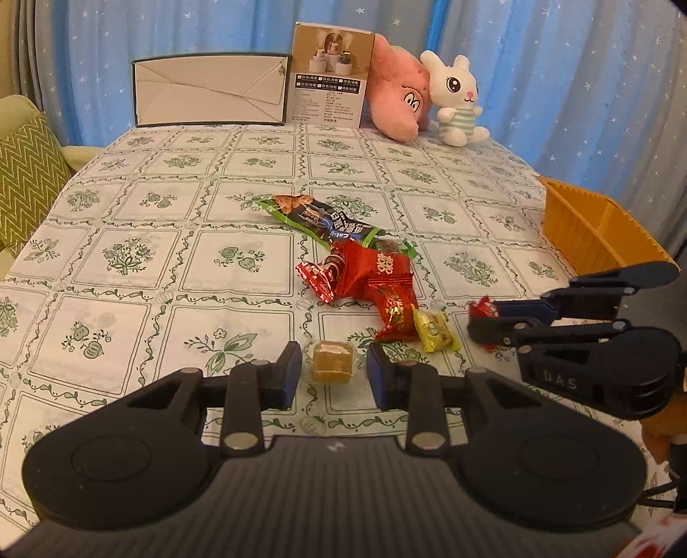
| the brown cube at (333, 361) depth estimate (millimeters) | 154 |
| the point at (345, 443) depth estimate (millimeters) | 60 |
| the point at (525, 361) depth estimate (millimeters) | 136 |
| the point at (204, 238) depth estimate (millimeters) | 255 |
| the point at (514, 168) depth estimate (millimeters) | 530 |
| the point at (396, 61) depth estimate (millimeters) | 477 |
